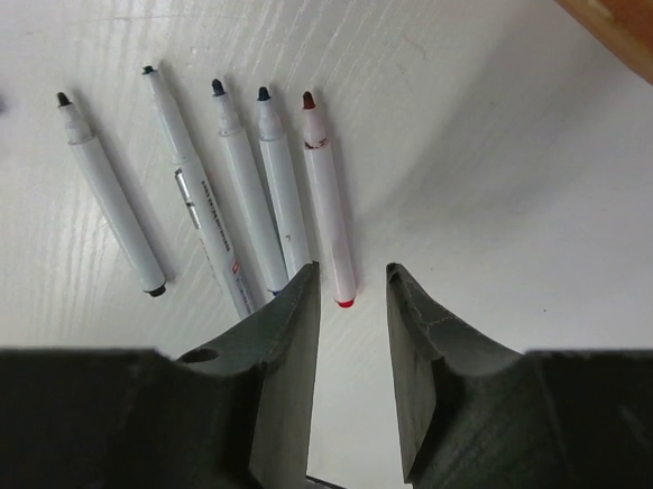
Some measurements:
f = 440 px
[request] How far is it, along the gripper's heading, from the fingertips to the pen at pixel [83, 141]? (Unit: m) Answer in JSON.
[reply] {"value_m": 0.031}
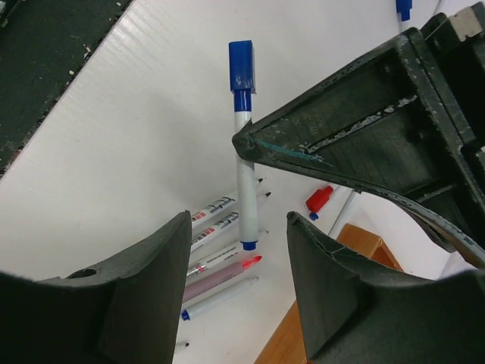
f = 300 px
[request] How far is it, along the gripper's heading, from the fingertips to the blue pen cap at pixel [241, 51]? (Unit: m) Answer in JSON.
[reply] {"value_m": 0.053}
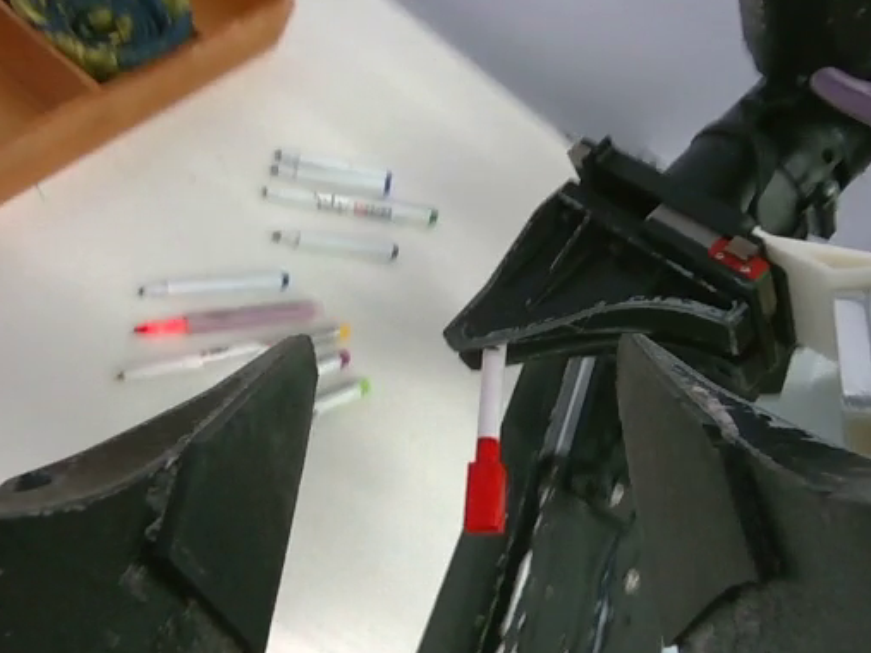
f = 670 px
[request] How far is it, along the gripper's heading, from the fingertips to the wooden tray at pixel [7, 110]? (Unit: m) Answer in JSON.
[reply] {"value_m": 0.223}
